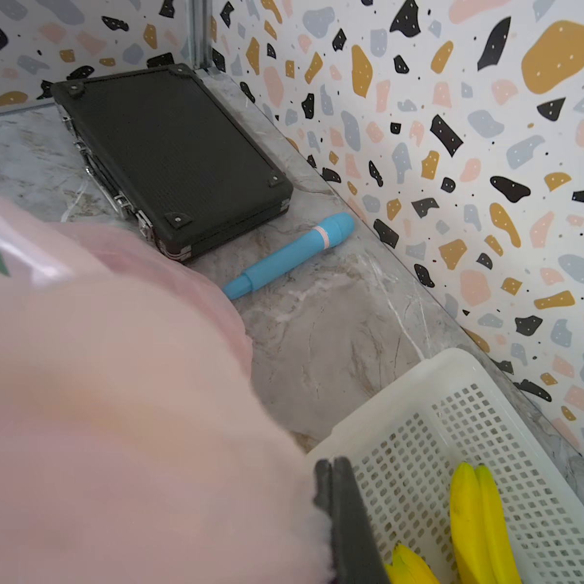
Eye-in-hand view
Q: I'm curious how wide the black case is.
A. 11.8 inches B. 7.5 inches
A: A
